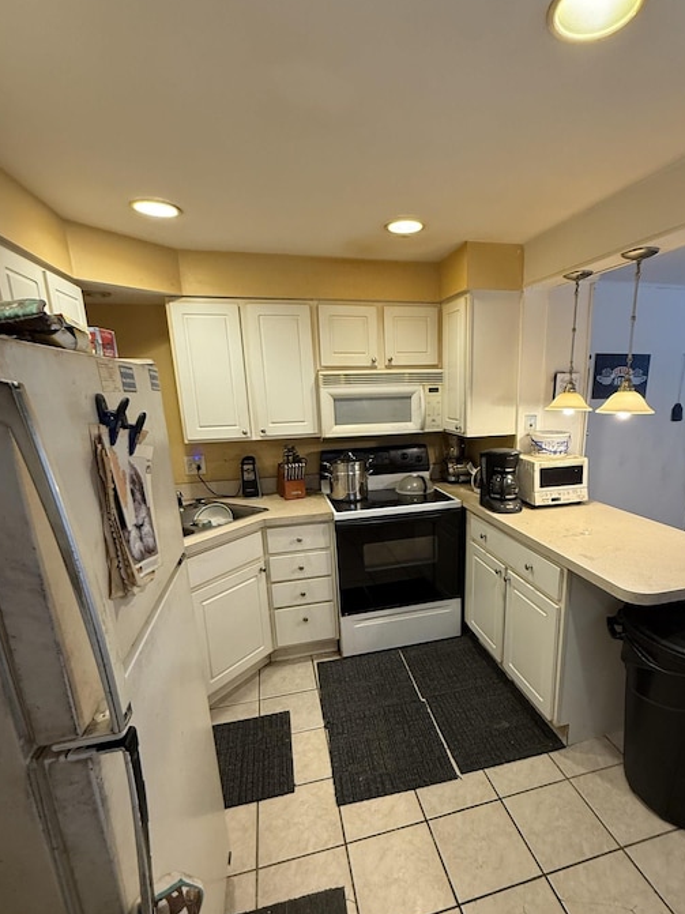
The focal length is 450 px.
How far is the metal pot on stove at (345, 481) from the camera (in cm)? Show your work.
Opposite edges: (346, 452), (346, 503)
Actual size ≈ 32.4 cm
Size in pixels = 503 − 452 = 51 px
Distance from the camera = focal length × actual size / size in pixels = 450 × 32.4 / 51 = 285.9 cm
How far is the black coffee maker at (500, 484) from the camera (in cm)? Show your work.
Opposite edges: (498, 448), (501, 513)
Actual size ≈ 35.4 cm
Size in pixels = √((501 − 498)² + (513 − 448)²) = 65 px
Distance from the camera = focal length × actual size / size in pixels = 450 × 35.4 / 65 = 245.1 cm
